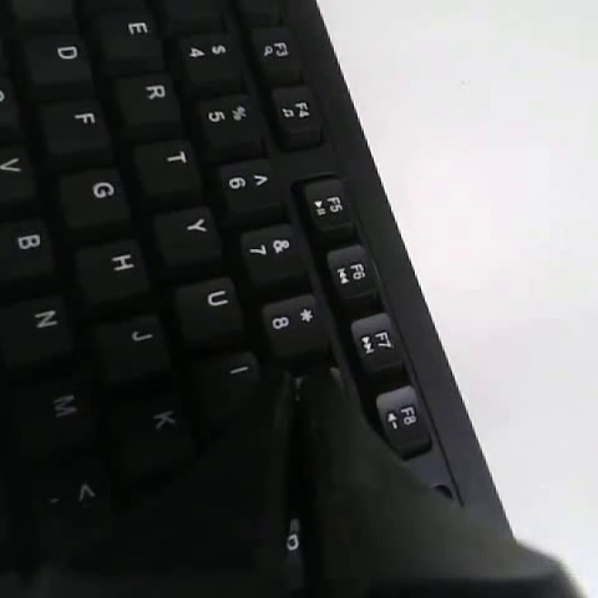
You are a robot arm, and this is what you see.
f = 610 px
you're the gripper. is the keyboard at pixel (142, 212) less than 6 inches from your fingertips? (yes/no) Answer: Yes.
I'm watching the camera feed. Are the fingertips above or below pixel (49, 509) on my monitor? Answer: Above.
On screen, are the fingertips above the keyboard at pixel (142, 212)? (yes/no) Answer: No.
